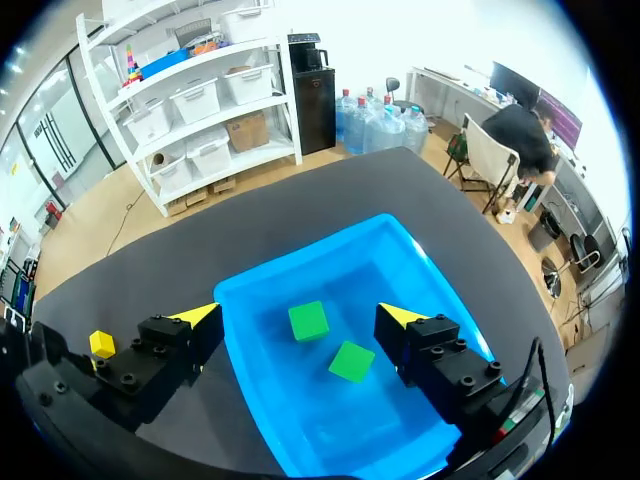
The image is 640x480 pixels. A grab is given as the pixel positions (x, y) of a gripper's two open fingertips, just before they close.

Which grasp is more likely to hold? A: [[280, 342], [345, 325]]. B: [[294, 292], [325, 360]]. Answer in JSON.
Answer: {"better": "A", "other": "blocked"}

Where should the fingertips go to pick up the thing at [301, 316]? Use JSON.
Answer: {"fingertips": [[283, 332], [336, 317]]}

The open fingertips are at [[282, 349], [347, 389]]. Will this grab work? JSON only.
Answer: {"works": false, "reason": "slips"}

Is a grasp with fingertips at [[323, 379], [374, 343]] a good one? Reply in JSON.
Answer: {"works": true}

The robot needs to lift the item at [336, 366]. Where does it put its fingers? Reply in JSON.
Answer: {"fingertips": [[324, 350], [373, 373]]}

